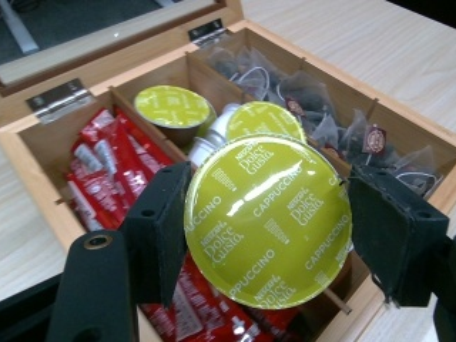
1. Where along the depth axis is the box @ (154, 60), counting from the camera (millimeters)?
250 millimeters
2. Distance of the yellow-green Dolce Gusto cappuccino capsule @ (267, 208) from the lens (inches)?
3.5 inches
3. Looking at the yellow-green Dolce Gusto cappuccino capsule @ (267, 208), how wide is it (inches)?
1.9 inches
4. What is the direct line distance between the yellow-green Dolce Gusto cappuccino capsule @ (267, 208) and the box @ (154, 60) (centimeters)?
20.7 centimeters
